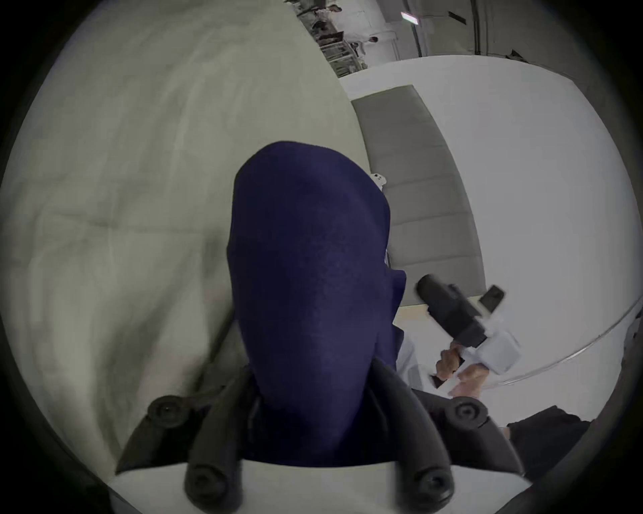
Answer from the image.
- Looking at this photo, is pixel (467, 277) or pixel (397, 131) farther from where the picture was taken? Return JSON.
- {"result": "pixel (397, 131)"}
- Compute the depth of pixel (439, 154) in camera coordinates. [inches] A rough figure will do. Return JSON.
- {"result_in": 25}
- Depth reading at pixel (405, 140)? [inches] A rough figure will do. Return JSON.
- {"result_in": 28}
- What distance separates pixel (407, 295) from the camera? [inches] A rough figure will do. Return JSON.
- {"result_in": 27}
